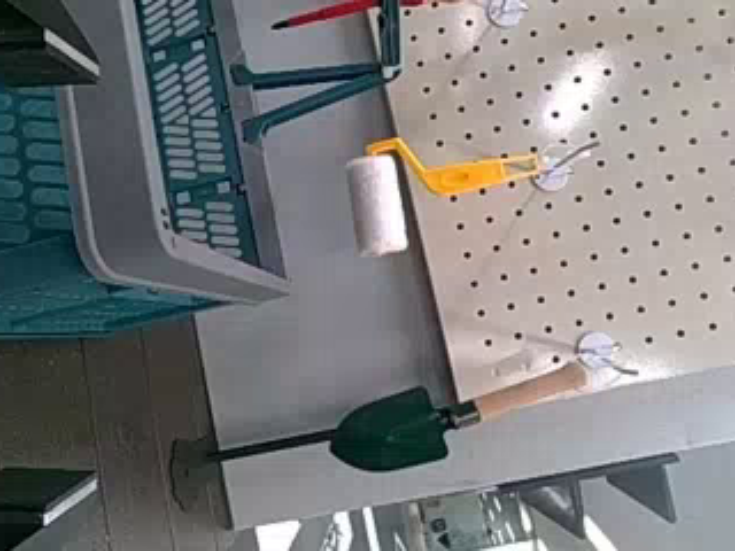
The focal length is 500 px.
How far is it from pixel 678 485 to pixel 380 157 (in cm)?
49.6

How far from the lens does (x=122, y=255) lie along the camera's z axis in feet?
0.54

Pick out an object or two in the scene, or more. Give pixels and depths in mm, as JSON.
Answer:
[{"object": "crate", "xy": [180, 161], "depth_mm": 380}]

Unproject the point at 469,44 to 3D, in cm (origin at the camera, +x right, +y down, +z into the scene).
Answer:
(10.3, -23.6, 51.0)

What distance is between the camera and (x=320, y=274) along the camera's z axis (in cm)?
53.5

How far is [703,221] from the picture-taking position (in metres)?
0.48

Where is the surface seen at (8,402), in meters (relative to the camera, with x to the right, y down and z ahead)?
(-0.209, 0.074, 0.277)

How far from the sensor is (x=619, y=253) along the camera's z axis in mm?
482

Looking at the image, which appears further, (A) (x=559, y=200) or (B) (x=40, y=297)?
(A) (x=559, y=200)

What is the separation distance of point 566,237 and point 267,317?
0.32 meters

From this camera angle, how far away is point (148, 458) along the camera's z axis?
40.3 cm

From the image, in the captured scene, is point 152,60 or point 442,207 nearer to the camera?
point 152,60

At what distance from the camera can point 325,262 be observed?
21.07 inches

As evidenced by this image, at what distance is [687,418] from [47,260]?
556mm

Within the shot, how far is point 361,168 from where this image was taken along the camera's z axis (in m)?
0.41

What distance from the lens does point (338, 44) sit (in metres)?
0.55

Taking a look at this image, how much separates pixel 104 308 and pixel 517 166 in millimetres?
391

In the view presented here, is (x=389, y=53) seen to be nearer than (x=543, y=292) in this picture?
Yes
